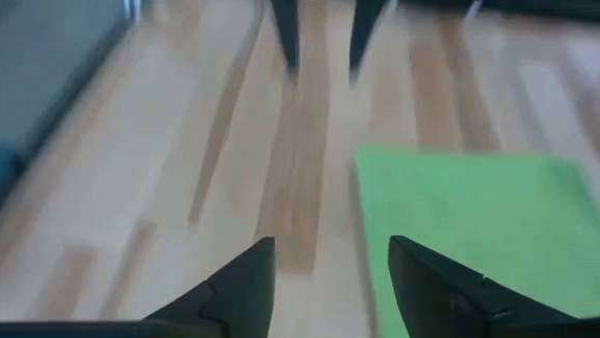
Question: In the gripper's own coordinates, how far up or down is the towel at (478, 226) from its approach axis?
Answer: down 0.072 m

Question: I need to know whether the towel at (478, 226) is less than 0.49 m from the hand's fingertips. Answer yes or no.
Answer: yes

